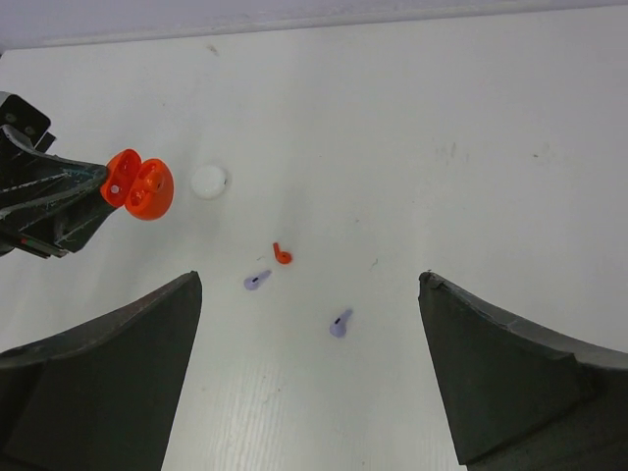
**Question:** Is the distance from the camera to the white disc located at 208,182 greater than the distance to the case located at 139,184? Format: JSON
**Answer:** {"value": true}

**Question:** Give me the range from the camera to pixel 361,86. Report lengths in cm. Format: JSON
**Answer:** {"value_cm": 54.2}

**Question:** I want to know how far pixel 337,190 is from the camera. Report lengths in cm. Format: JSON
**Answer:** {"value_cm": 48.2}

